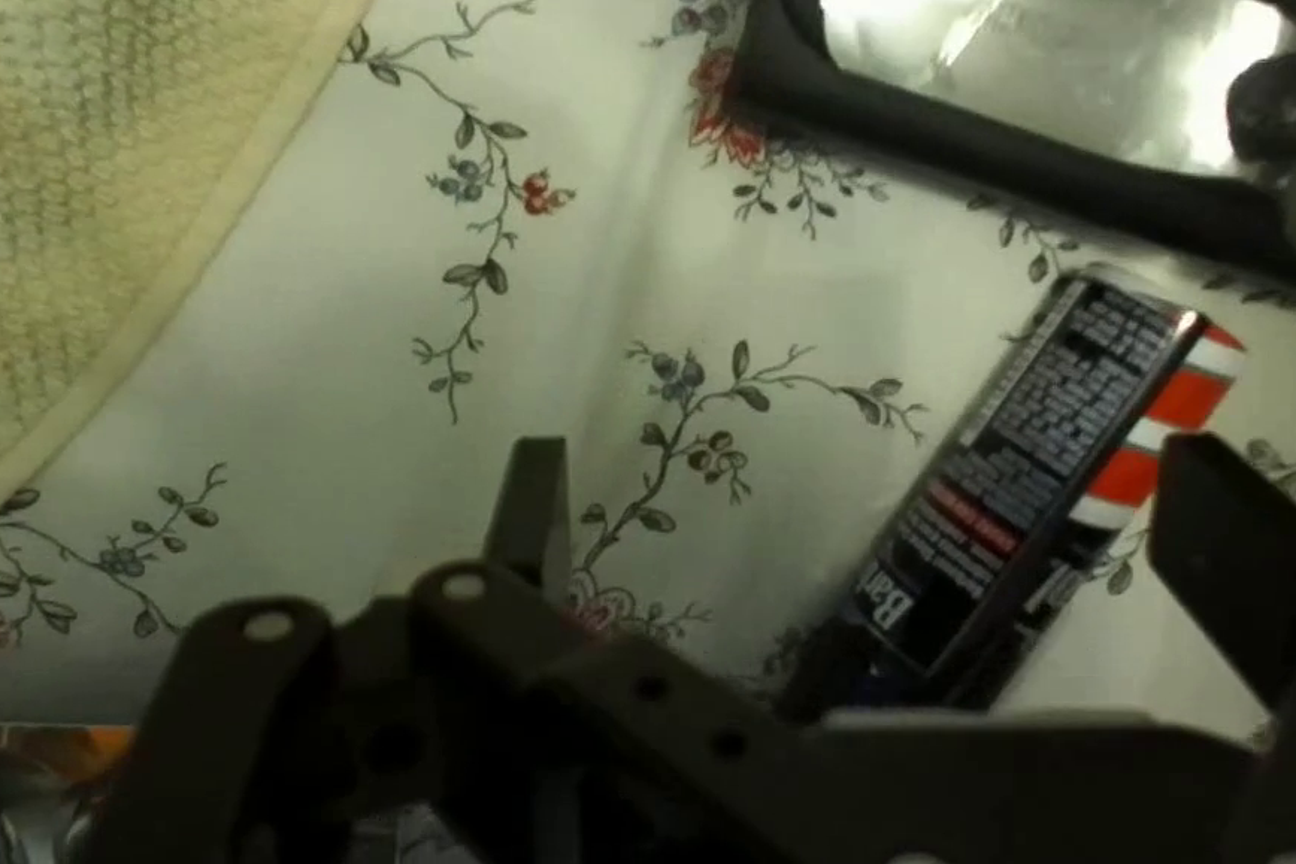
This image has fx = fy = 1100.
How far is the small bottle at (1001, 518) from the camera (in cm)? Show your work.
Actual size ≈ 3.4 cm
Opposite edges: (926, 465), (1077, 572)
Size in the image = √((1077 − 926)² + (572 − 465)²) = 185 px
Distance from the camera = focal length × actual size ÷ size in the image = 1100 × 3.4 ÷ 185 = 20.2 cm
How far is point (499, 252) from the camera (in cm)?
20.6
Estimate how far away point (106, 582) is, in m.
0.21
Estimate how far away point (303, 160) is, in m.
0.20
